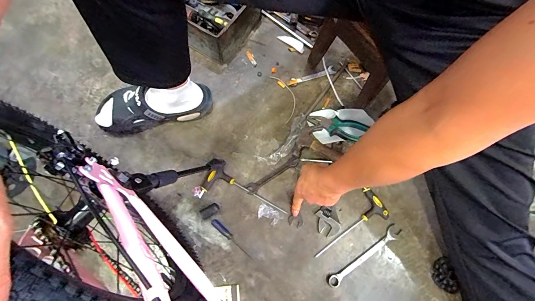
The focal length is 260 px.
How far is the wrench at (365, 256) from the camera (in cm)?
59.4
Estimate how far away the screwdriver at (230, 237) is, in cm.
58.8
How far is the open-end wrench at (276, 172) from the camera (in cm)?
63.3
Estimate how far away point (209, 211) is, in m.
0.58
